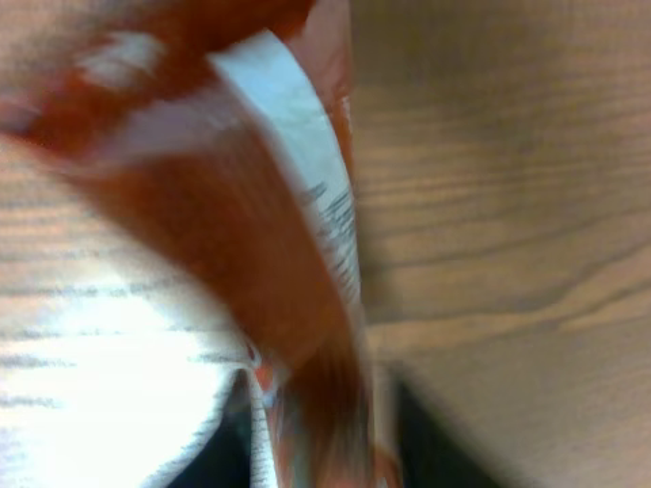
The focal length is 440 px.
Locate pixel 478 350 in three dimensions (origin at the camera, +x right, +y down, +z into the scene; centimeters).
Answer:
(8.0, 5.6, 23.4)

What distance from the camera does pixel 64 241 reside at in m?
0.171

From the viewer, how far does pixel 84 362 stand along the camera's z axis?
0.600 feet

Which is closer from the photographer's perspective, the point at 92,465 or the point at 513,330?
the point at 92,465

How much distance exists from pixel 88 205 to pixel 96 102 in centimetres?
4.1

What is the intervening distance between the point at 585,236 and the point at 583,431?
0.122 metres

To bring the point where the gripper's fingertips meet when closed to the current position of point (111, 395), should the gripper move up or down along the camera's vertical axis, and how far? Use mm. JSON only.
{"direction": "down", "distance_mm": 32}

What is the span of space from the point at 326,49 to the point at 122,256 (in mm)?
119

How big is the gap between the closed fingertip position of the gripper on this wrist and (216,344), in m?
0.112

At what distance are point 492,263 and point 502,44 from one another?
0.104 meters

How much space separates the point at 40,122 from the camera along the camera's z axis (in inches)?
6.30

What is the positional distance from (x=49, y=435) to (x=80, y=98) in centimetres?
14.2

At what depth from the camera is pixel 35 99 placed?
0.158 m

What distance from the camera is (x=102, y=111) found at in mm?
155

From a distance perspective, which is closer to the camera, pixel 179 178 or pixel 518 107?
pixel 179 178

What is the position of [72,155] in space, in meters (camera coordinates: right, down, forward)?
(-0.095, -0.033, 0.161)

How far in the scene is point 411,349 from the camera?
22.3 cm

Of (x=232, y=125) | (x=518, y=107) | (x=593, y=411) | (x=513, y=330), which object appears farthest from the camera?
(x=593, y=411)

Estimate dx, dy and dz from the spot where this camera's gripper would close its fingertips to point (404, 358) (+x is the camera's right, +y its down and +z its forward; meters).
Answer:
(0.043, 0.023, 0.128)

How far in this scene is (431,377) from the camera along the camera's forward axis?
23.0 cm

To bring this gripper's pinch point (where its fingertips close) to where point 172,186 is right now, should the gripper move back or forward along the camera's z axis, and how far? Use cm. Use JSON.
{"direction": "forward", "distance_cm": 7.4}

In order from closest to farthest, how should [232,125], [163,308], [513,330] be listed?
[232,125] → [163,308] → [513,330]

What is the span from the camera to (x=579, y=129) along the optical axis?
8.78 inches

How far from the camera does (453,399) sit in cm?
23.7

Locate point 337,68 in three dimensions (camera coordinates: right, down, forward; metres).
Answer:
(0.005, -0.073, 0.183)
